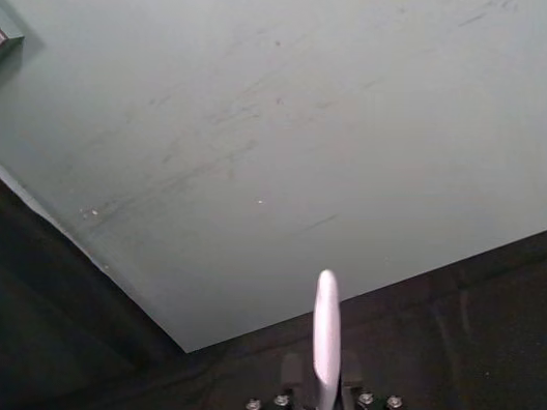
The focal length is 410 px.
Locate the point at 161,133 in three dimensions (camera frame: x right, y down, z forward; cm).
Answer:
(-19.7, -12.6, 72.9)

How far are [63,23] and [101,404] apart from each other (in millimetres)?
579

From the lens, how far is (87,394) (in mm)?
614

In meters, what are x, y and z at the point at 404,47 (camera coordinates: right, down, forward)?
(0.190, -0.229, 0.585)

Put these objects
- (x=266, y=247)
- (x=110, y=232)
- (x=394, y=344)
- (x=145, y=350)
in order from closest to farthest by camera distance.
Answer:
(x=394, y=344) → (x=266, y=247) → (x=110, y=232) → (x=145, y=350)

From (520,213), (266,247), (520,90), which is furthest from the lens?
(266,247)

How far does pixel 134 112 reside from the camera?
718 mm

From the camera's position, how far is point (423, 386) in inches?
11.90

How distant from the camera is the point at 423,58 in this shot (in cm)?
58.8

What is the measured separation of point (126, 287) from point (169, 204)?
0.272 metres

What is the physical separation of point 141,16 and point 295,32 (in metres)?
0.238

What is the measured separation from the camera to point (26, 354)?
828 millimetres

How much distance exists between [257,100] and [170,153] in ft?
0.635

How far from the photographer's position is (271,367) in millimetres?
418

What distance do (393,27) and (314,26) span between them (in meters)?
0.112

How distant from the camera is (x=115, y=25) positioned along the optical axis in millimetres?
648

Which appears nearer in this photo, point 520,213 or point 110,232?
point 520,213

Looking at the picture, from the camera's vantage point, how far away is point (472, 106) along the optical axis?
607mm

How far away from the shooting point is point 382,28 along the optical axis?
0.579m

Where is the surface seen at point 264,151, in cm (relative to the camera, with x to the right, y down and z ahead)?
(-1.5, -9.2, 71.0)

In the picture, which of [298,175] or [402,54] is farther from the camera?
[298,175]

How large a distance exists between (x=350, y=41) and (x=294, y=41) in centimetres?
8.3
